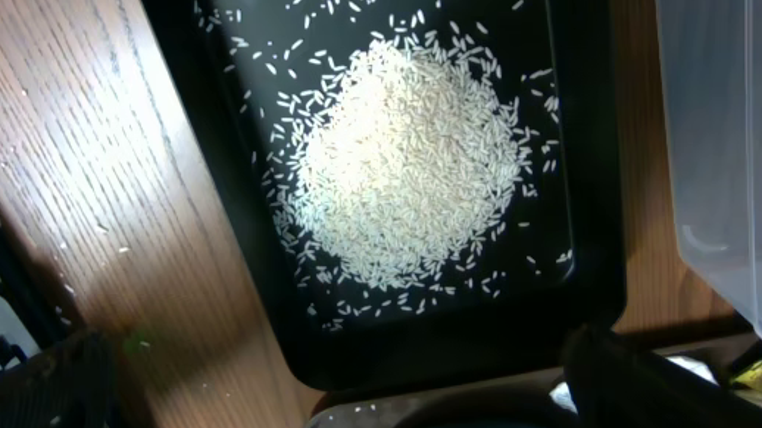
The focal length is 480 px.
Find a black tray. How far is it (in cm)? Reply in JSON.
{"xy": [481, 336], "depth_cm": 29.7}
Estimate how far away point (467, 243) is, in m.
0.281
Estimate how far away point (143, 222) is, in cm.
28.5
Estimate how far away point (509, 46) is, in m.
0.237
